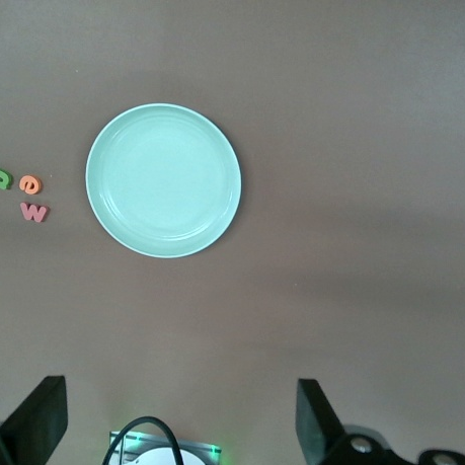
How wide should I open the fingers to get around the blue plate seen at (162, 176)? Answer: 0.198 m.
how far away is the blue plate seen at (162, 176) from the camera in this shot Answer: 0.518 m.
